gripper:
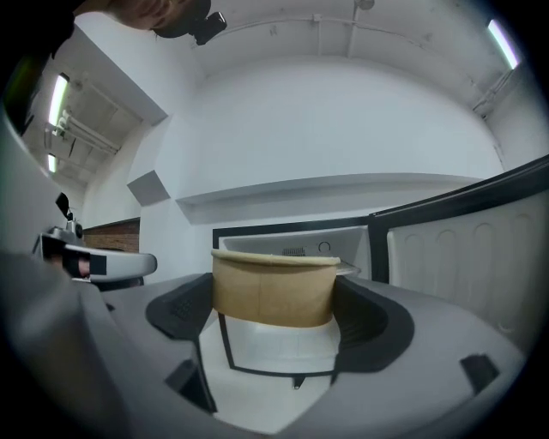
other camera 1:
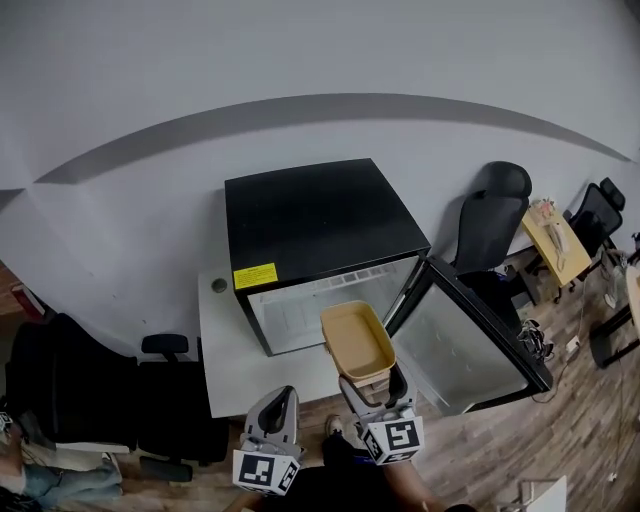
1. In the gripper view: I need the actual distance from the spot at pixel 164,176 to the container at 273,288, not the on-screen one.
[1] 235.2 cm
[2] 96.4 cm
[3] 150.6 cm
2
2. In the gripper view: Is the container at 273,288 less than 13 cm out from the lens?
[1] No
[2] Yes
2
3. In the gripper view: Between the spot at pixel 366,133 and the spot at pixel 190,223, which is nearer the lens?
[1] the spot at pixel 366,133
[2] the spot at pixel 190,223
1
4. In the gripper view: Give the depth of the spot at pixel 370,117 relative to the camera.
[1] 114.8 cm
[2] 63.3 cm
2
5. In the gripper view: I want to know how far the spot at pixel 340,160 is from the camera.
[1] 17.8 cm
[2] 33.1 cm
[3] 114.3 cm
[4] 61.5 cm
4
